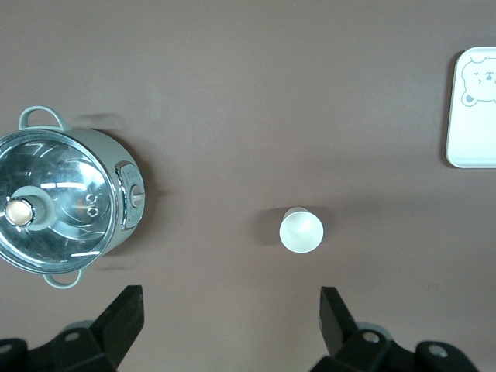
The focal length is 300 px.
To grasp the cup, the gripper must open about 7.6 centimeters.
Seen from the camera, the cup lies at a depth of 53.3 centimeters.
